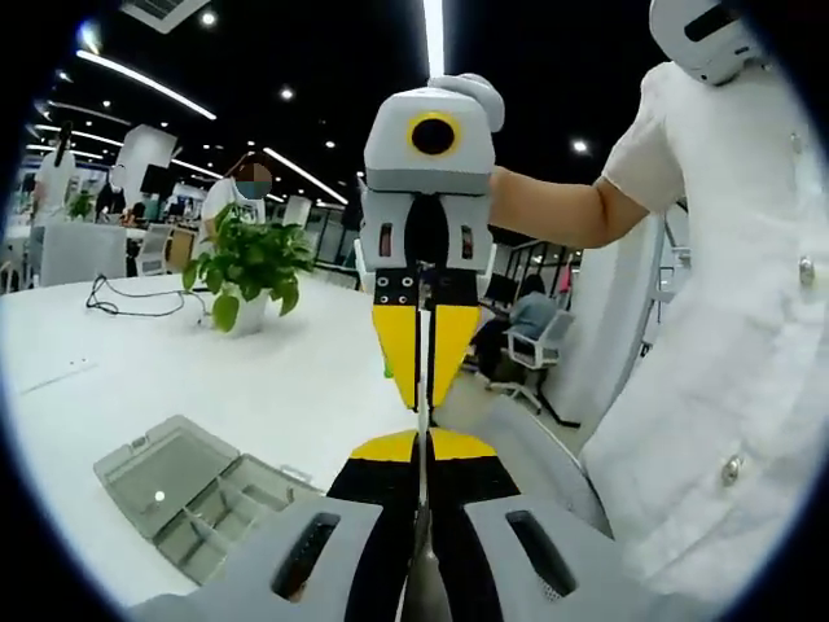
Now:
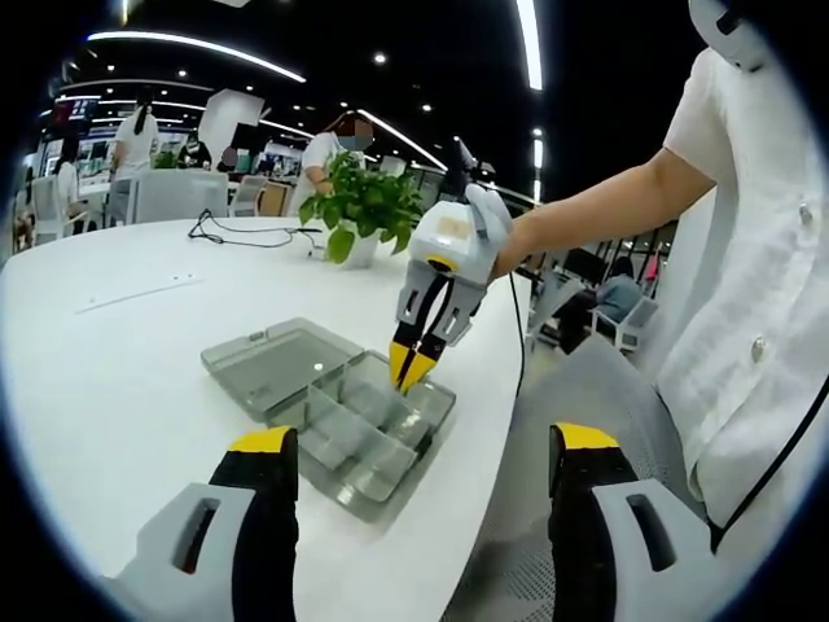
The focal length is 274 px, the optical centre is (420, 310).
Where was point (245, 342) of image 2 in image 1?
[129, 451]
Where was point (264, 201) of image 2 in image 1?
[173, 250]
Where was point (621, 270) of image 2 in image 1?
[531, 287]
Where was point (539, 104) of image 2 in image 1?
hidden
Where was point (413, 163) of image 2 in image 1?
[319, 202]
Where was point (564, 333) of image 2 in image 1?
[481, 358]
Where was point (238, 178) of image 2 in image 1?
[145, 225]
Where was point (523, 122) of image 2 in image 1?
hidden
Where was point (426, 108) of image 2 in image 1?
[330, 144]
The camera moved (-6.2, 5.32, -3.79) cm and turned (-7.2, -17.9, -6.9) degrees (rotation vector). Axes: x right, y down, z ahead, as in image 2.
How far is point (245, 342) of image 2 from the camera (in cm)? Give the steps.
Match in image 1: (129, 451)
Lens distortion: too large to triangulate
Depth ≈ 26.6 cm
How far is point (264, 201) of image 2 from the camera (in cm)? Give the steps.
Match in image 1: (173, 250)
Lens distortion: too large to triangulate
Depth ≈ 391.5 cm
